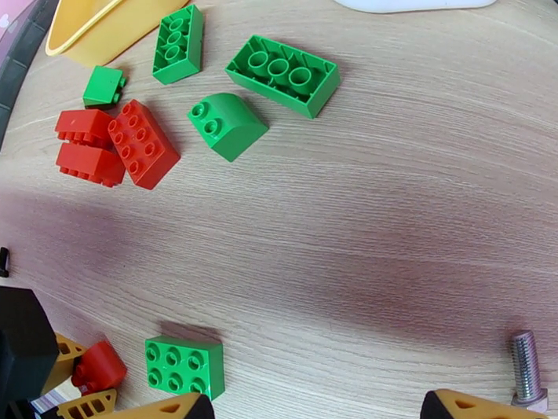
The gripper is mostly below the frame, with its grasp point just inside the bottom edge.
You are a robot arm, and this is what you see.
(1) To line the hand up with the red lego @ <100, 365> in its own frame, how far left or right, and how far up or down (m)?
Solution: In the gripper's own frame, pointing the fingers straight at the red lego @ <100, 365> calls for a shift of 0.157 m left and 0.079 m down.
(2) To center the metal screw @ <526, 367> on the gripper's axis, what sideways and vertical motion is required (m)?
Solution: The sideways and vertical offset from the gripper's axis to the metal screw @ <526, 367> is 0.114 m right and 0.037 m down.
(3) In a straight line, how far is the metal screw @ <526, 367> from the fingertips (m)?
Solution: The fingertips are 0.125 m from the metal screw @ <526, 367>.
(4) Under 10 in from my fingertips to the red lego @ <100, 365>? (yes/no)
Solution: yes
